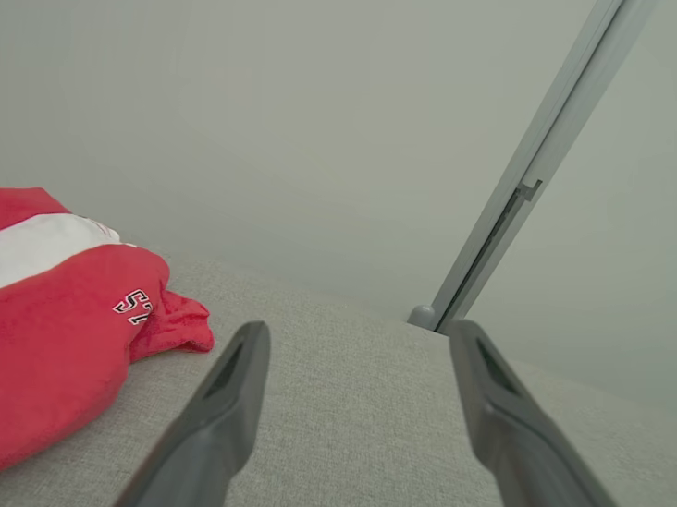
1. When you look at this picture and think about how far things are from the camera, which would you say is nearer, the spot at (x=507, y=425) or the white lettering at (x=132, y=303)?
The spot at (x=507, y=425) is nearer the lens.
2. Could you figure out which of the spot at (x=292, y=434) and the spot at (x=8, y=498) is farther away?
The more distant is the spot at (x=292, y=434).
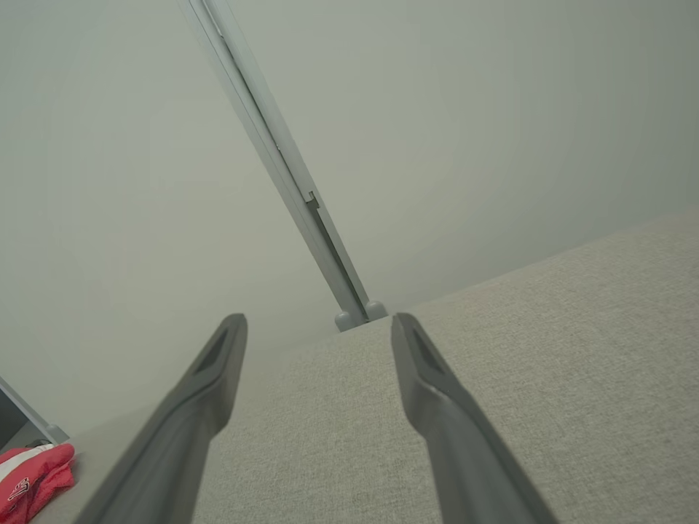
3. When you look at this picture and think about how far things are from the camera, which would you say is nearer, the spot at (x=320, y=331) or the garment at (x=1, y=487)?
The garment at (x=1, y=487) is nearer the lens.
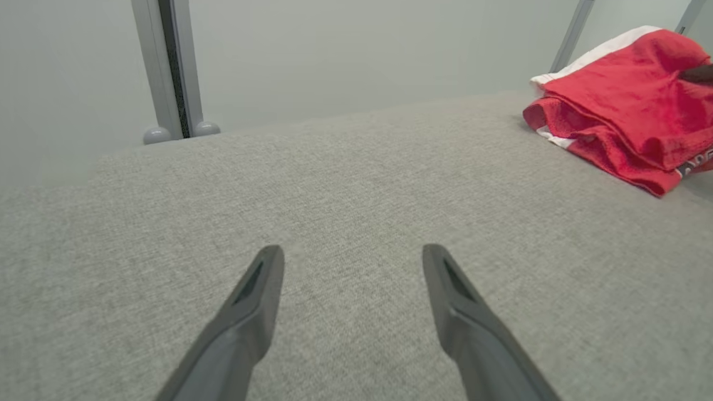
4. When you look at this picture and think about how far things are from the camera, which would you say is nearer, the garment at (x=632, y=105) or the upright post at (x=166, y=51)?
The garment is nearer the lens.
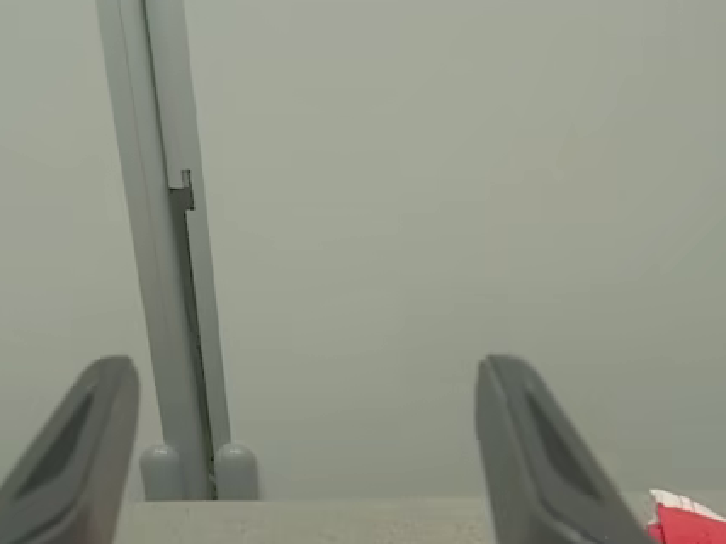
5. When you look at this picture and think about how far things are from the camera, which would you say is nearer, the spot at (x=395, y=509) or the spot at (x=618, y=19)?
The spot at (x=395, y=509) is nearer the lens.
